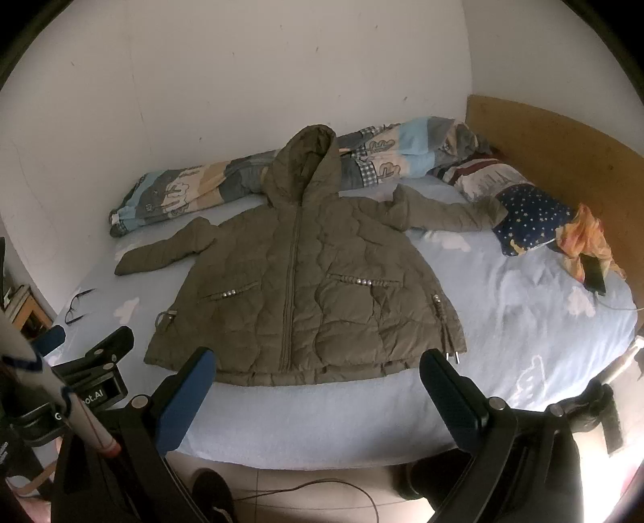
The camera sees the spot at (408, 301) at a depth of 0.380 m.
The spot at (404, 83) sits 0.958 m from the camera.
The estimated depth of the spot at (439, 433) from the camera is 0.270 m.
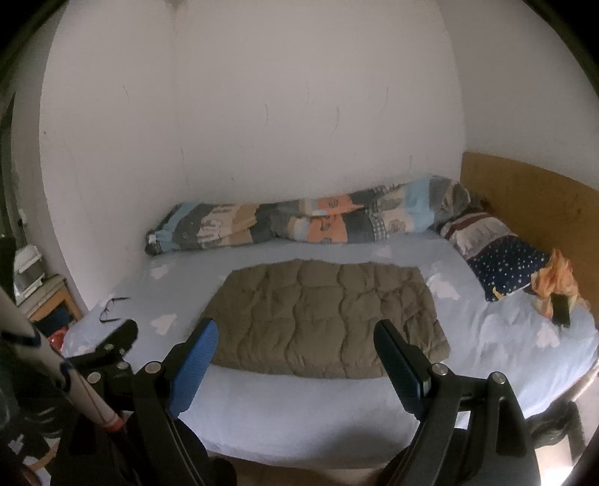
The camera sees the spot at (199, 77) at a depth of 1.078 m.
The spot at (226, 131) sits 1.270 m from the camera.
The estimated depth of the spot at (191, 205) from the camera is 1.308 m.
